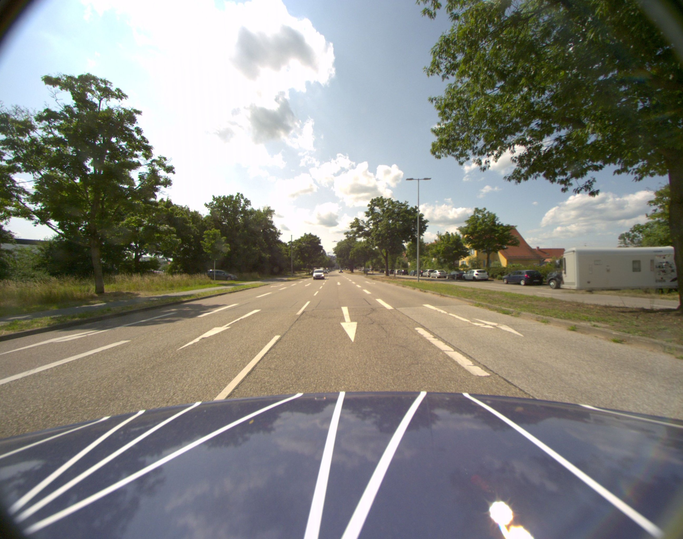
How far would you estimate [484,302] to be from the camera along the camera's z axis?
33.4 feet

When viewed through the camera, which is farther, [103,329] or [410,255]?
[410,255]

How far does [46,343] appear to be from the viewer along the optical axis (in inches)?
248

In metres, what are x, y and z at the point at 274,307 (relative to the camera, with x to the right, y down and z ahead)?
(-3.18, 1.65, 11.16)

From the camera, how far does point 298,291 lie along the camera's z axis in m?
19.5

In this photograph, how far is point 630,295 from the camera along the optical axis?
1372 cm

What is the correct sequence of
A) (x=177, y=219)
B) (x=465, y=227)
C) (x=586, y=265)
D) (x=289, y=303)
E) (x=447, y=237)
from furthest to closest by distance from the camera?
(x=447, y=237) > (x=465, y=227) > (x=177, y=219) > (x=586, y=265) > (x=289, y=303)

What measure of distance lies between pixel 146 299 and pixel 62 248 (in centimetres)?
2226

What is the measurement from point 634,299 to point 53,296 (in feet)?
100

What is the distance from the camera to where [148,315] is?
32.7ft

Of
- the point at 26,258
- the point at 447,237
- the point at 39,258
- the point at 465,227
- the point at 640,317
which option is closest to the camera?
the point at 640,317

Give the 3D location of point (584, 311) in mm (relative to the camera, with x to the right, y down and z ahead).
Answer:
(7751, 1269, 7703)

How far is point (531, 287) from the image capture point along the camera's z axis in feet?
69.4

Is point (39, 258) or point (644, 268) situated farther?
point (39, 258)

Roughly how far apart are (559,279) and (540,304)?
13.3m

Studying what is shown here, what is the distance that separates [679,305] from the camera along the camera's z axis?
5.82m

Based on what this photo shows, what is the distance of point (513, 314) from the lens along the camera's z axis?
7554 mm

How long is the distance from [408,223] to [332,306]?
26.6m

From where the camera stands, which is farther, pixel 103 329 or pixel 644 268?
pixel 644 268

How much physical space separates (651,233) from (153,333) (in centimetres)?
2640

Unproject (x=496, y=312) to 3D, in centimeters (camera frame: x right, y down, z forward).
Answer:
(528, 138, 826)

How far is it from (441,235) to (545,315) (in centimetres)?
4411

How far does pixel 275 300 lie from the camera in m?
14.2
